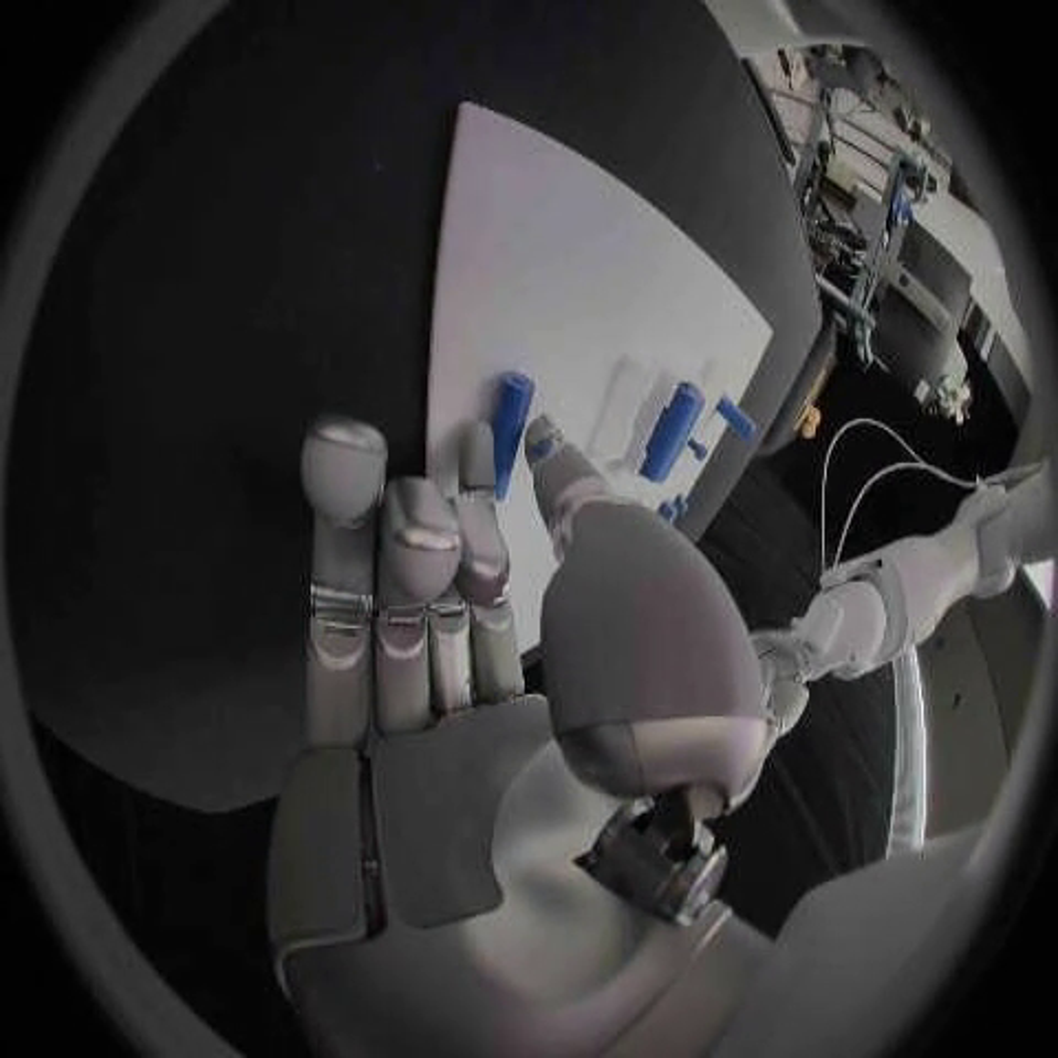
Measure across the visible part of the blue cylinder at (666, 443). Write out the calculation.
Actual size ≈ 5.9 cm
Edges: (650, 480), (691, 387)
Apparent size = √((691 - 650)² + (480 - 387)²) = 102 px
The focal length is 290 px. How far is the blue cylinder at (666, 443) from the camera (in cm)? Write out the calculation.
Distance = focal length · actual size / apparent size = 290 · 5.9 / 102 = 16.8 cm
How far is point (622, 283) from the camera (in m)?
0.116
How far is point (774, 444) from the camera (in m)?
1.124
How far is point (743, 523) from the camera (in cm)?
161.2
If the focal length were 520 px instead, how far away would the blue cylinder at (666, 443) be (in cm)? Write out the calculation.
Distance = focal length · actual size / apparent size = 520 · 5.9 / 102 = 30.1 cm
